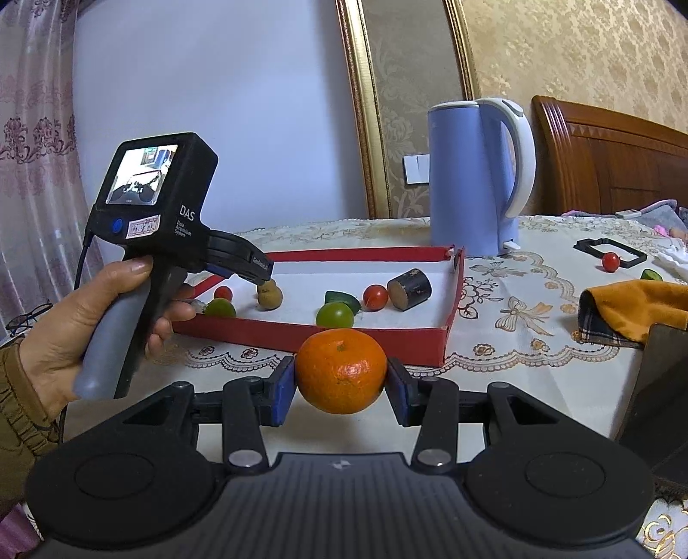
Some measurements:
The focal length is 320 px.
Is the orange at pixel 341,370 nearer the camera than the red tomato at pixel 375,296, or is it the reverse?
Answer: the orange
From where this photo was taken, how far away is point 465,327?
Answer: 10.9 in
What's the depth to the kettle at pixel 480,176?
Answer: 15.8 in
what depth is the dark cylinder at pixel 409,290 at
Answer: 12.2 in
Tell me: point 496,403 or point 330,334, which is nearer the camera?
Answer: point 496,403
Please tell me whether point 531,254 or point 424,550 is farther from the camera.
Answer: point 531,254
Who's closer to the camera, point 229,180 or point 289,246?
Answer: point 289,246
